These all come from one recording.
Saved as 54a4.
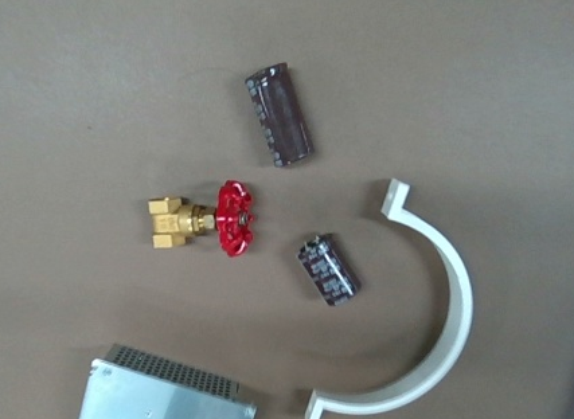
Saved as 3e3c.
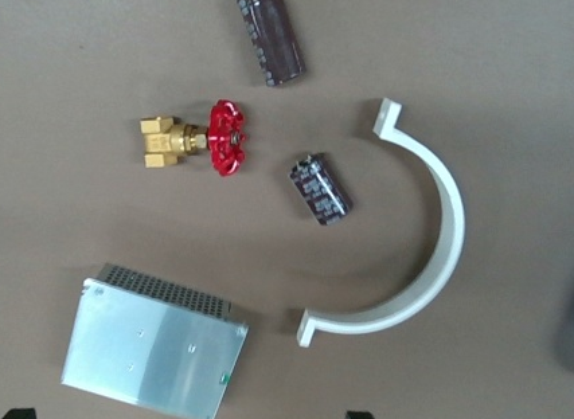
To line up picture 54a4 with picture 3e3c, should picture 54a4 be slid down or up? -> Up.
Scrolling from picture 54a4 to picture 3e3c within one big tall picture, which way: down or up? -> Down.
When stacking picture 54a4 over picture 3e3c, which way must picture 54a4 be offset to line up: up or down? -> Up.
